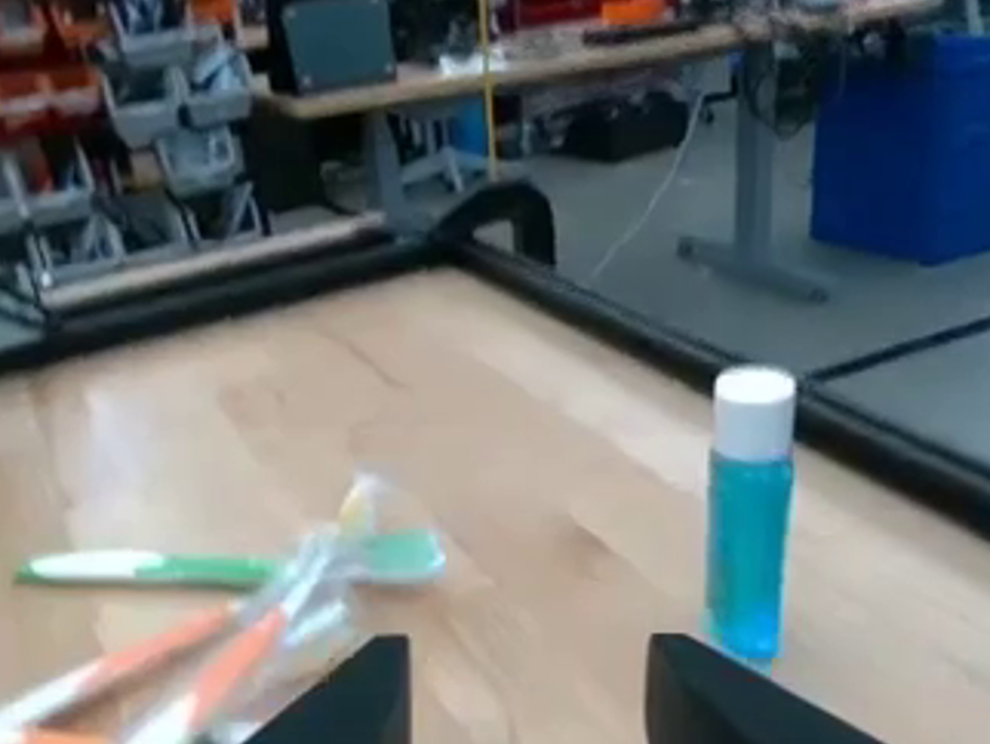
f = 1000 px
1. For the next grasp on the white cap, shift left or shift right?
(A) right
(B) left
(A)
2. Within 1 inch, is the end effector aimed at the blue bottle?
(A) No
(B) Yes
(A)
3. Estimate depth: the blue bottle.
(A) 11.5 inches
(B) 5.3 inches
(A)
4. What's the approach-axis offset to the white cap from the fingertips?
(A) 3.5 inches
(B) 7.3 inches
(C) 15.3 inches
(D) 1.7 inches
(B)
